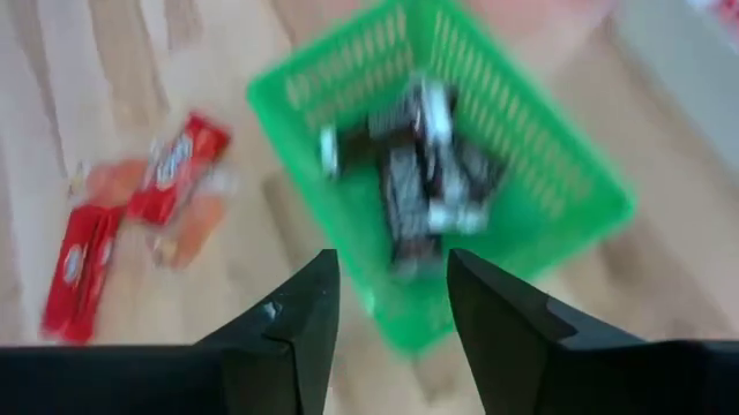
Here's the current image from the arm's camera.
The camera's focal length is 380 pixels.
To blur out the red candy at (199,145) for privacy, which half of the image should I blur, right or left? Return JSON. Answer: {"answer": "left"}
Should someone behind the camera, looking the same way, grab the red candy at (199,145) with their right or left hand if they want to reach across their body? Return JSON. Answer: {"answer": "right"}
